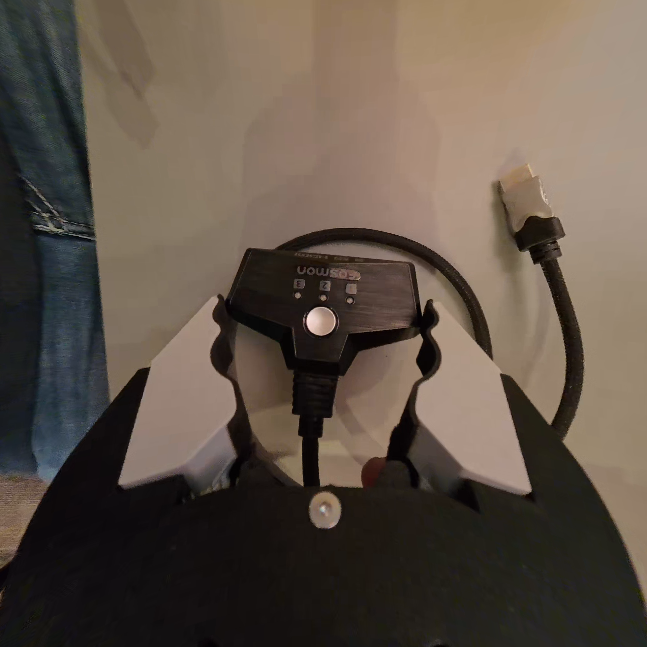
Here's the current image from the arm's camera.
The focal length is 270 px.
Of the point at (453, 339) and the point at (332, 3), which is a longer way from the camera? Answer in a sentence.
My answer is the point at (332, 3).
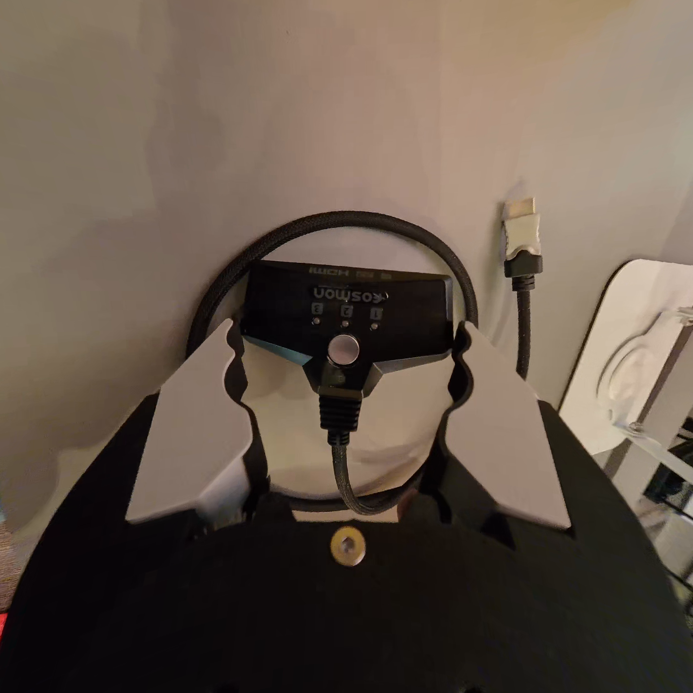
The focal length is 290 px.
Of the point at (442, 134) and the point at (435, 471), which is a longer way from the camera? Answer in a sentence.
My answer is the point at (442, 134).
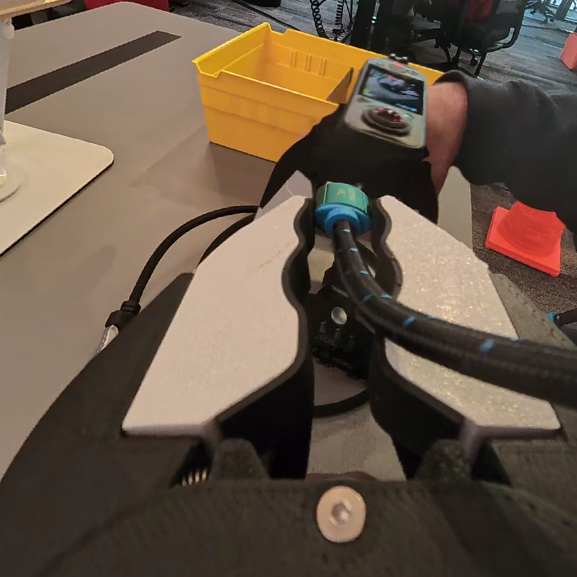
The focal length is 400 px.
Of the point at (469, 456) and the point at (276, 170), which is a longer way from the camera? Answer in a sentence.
My answer is the point at (276, 170).
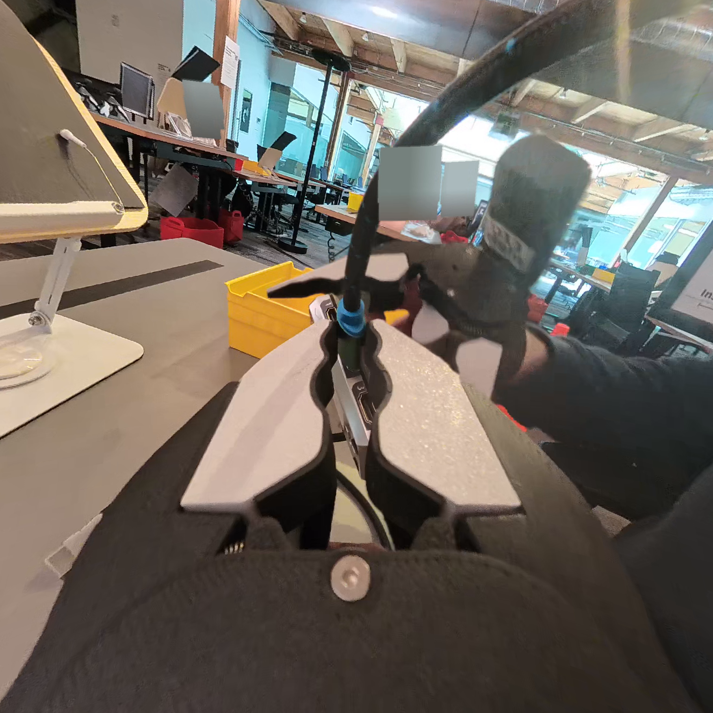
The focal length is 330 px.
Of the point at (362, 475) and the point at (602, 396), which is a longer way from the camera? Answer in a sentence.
My answer is the point at (602, 396).
